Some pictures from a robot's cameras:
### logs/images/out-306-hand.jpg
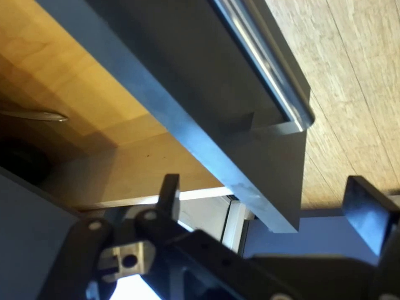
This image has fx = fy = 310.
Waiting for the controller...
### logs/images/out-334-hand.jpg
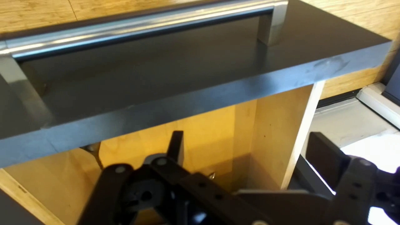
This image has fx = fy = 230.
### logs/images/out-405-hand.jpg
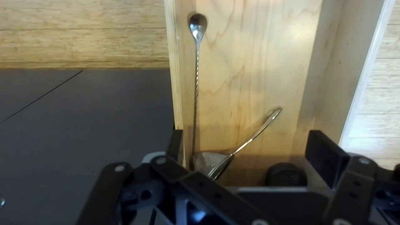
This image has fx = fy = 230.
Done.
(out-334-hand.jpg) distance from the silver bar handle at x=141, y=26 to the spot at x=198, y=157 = 11.1 in
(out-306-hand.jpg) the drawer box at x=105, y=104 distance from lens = 14.3 in
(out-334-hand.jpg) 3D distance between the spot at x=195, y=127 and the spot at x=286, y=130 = 5.1 in
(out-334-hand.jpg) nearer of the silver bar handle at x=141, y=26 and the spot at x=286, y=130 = the silver bar handle at x=141, y=26
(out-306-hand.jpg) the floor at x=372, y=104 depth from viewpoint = 38.3 in
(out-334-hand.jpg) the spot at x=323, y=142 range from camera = 5.5 in
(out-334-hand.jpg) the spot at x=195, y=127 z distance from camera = 13.3 in
